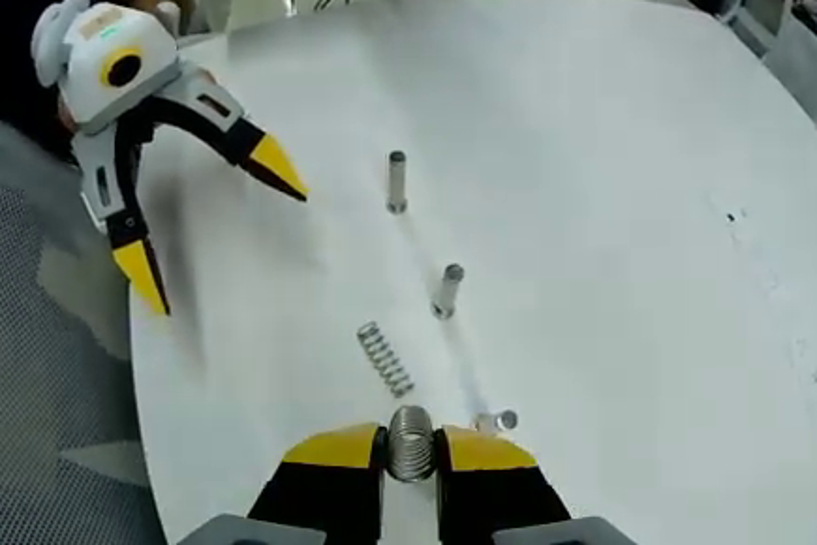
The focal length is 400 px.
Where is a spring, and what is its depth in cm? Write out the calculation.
Pixel: (376, 346)
Edge pixels: (363, 325), (405, 394)
Span in the image = sqrt((405 - 363)^2 + (394 - 325)^2) = 81 px
True span: about 5.3 cm
Distance from the camera = focal length * true span / span in the image = 400 * 5.3 / 81 = 26.2 cm
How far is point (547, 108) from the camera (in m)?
0.39
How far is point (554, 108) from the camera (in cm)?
38.7
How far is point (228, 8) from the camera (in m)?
1.88
